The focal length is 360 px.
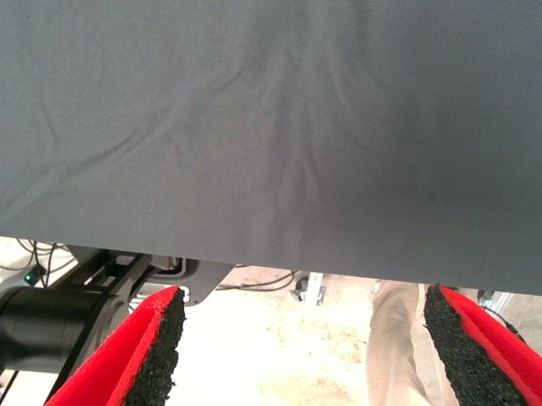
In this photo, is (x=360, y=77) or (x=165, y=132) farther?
(x=165, y=132)

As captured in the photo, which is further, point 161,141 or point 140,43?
point 161,141

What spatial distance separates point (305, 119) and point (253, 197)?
6.0cm

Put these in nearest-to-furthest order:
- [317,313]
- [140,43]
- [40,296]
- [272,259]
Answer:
[140,43], [272,259], [40,296], [317,313]

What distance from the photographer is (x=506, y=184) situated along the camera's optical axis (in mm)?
223

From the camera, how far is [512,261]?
0.251 meters

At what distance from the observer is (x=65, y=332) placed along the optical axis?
1.602 feet

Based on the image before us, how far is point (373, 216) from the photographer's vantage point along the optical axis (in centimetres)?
23.8

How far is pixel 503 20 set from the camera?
18.2cm

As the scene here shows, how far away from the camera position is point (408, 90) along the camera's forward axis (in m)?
0.200

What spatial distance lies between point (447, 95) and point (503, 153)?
0.053 metres

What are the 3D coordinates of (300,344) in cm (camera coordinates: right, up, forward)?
(12.3, -59.5, 149.0)

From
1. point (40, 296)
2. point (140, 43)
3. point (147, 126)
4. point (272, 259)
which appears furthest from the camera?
point (40, 296)

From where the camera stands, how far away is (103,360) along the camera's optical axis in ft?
0.229

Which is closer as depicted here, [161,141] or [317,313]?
[161,141]

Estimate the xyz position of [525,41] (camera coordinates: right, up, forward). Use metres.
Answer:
(0.131, 0.083, 0.185)

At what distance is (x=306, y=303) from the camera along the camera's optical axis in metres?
1.350

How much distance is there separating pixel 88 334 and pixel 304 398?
1447 millimetres

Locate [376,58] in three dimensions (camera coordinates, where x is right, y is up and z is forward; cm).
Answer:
(5.6, 7.7, 19.2)

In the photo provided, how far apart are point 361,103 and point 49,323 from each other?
0.512 meters

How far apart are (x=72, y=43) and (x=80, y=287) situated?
503 mm

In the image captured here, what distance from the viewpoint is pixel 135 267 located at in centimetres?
72.6

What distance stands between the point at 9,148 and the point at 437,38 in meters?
0.259
